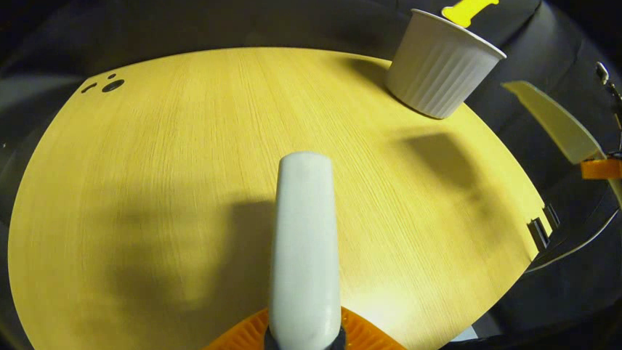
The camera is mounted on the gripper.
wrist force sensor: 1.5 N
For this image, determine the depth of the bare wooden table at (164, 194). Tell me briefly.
It's about 224 mm away.
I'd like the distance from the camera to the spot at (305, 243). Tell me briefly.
114 mm, roughly.
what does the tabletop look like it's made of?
It looks like light wood or a wood-grain laminate.
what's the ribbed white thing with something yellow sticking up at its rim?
a cup or small bin
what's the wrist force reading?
1.5 N
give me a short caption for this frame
A wrist camera looks down over a pale gripper finger at a yellowish table with a ribbed white container near its far edge.
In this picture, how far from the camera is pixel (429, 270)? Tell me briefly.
It's about 229 mm away.
